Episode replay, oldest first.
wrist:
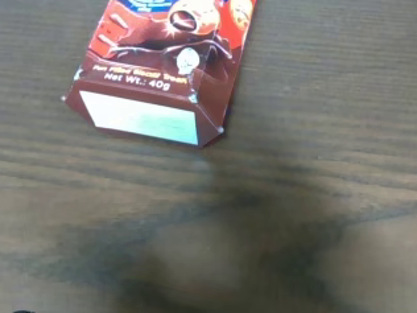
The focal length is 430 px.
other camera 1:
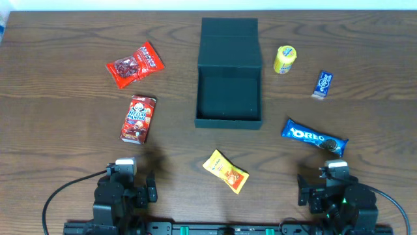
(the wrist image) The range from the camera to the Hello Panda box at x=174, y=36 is 8 inches.
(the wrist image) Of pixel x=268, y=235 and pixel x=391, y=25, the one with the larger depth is pixel x=391, y=25.
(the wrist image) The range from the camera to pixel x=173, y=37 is 8 inches.
